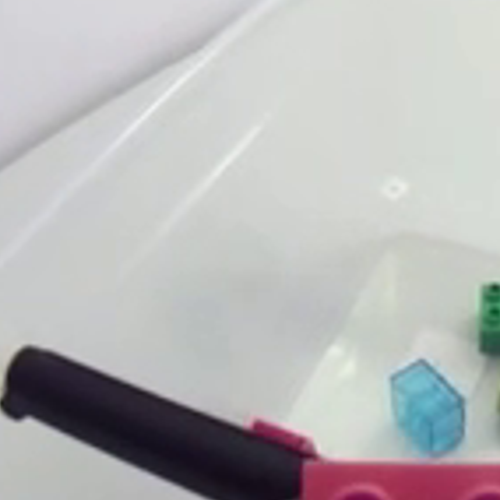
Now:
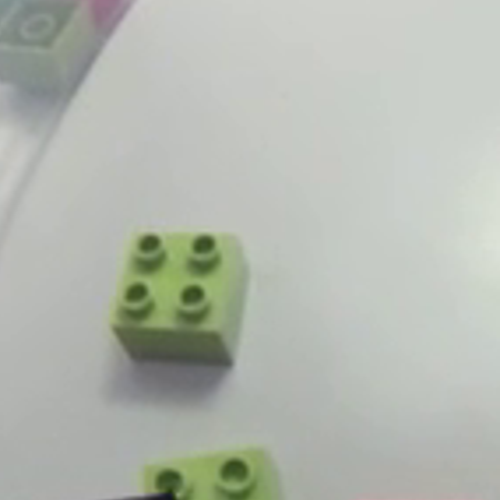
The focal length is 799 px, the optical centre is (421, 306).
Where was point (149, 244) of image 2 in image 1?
out of view
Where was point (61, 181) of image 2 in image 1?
out of view
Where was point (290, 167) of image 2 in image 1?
out of view
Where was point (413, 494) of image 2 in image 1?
out of view
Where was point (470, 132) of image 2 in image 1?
out of view
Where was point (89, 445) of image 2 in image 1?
out of view
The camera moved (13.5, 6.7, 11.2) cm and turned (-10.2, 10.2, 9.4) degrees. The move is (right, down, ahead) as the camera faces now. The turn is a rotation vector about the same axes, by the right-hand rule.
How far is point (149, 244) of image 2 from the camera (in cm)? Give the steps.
Match in image 1: out of view, so can't triangulate
Depth by eye ≈ 21.6 cm
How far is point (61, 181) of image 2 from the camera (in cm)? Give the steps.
Match in image 1: out of view, so can't triangulate
Depth by eye ≈ 25.5 cm
